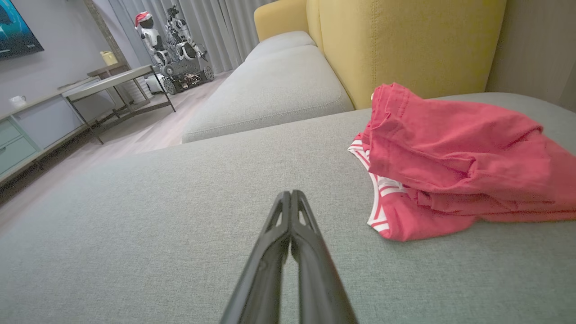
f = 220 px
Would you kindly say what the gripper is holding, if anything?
Nothing; it's empty.
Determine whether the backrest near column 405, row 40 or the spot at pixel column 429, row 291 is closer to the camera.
spot at pixel column 429, row 291
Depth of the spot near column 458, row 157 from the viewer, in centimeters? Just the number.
18
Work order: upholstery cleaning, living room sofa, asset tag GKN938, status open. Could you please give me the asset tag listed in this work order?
GKN938
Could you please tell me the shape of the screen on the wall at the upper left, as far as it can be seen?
It appears to be a flat rectangle, partly cut off by the edge of the photo.
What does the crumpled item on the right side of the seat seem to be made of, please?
It seems to be made of soft fabric.
